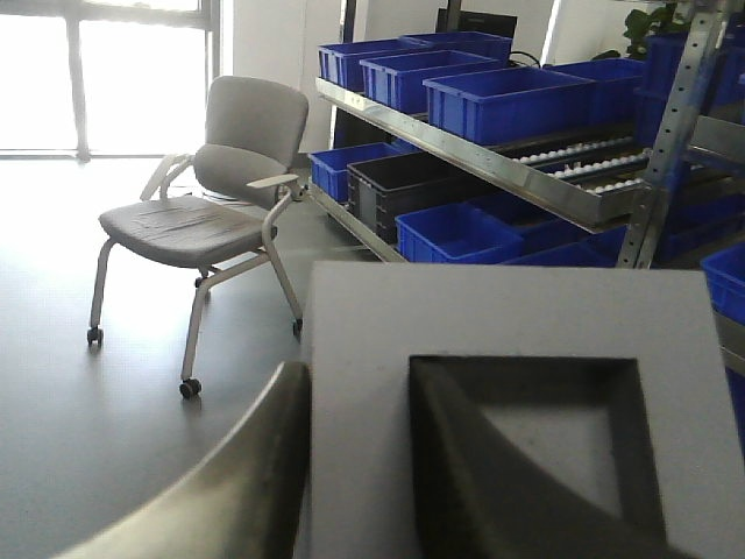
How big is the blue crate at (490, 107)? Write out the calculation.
Physical size ~ 53.1 cm
Endpoints: (428, 116), (591, 94)
Apparent size = sqrt((591 - 428)**2 + (116 - 94)**2) = 164 px
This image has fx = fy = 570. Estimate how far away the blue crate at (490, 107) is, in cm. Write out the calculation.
Distance from the camera = focal length * physical size / apparent size = 570 * 53.1 / 164 = 184.6 cm
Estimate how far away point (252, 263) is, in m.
1.827
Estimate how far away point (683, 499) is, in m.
0.117
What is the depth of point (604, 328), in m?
0.128
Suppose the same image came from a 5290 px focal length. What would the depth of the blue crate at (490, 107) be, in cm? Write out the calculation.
Distance from the camera = focal length * physical size / apparent size = 5290 * 53.1 / 164 = 1712.8 cm
